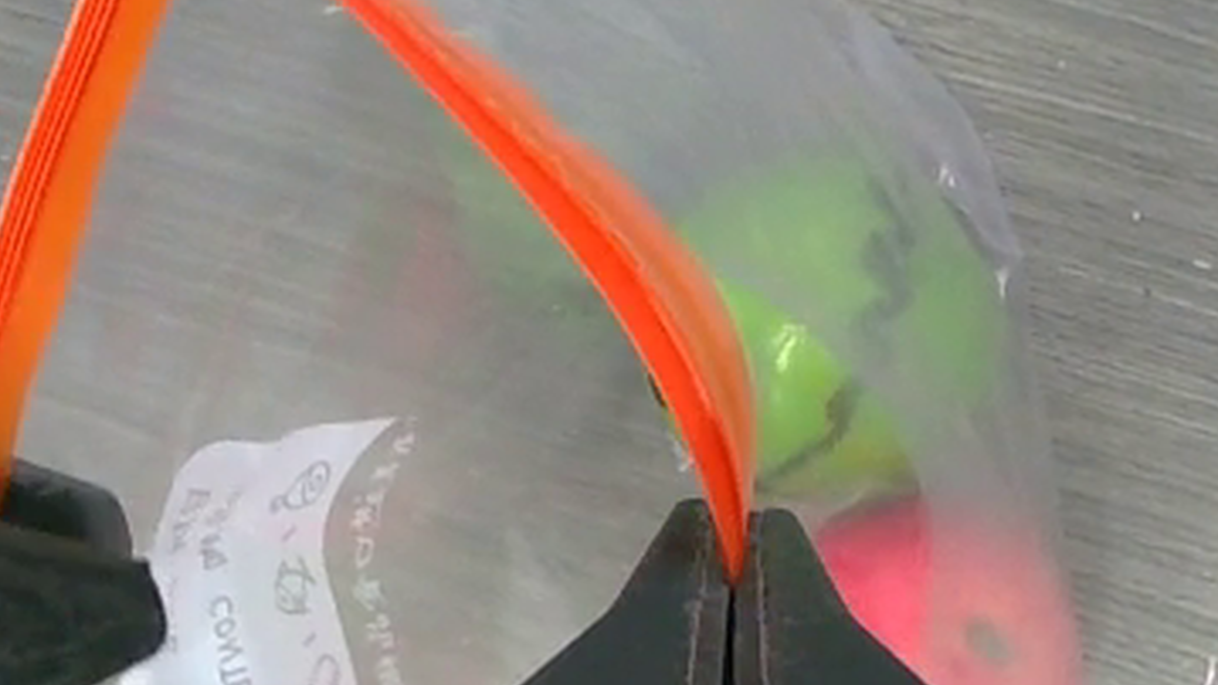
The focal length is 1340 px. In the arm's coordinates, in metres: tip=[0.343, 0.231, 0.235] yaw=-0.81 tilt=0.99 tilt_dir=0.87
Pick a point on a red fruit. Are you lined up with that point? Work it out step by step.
Red fruit: at (955, 595)
Going straight down, the gripper lands at: (876, 526)
Gap right in the image ~ 0.020 m
Gap up in the image ~ -0.018 m
Image right, in the arm's axes = (cos(yaw), sin(yaw)) = (cos(-0.81), sin(-0.81)) = (0.689, -0.724)
Image up, in the arm's axes = (-sin(yaw), cos(yaw)) = (0.724, 0.689)
Move = gap right * image right + gap up * image up = 0.020 * (0.689, -0.724) + (-0.018) * (0.724, 0.689) = (0.001, -0.027) m
Goal = tip + move = (0.343, 0.231) + (0.001, -0.027) = (0.344, 0.204) m
Distance to move = sqrt(0.001**2 + (-0.027)**2) = 0.027 m
Lined up (within 0.02 m)? 0.027 >= 0.02, so no
